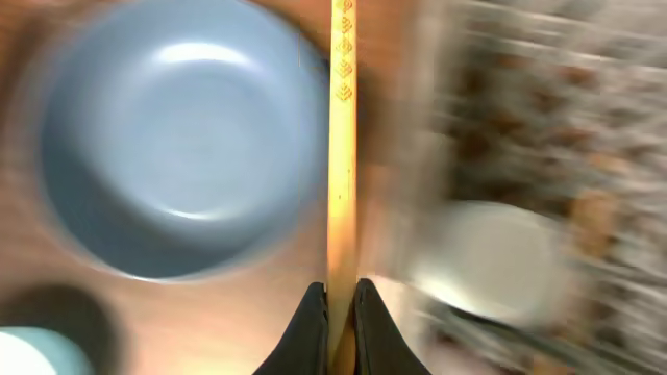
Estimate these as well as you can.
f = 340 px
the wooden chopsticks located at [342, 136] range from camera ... 9.1 cm.
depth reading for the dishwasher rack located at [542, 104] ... 27.3 cm.
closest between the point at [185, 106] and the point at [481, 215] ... The point at [481, 215].
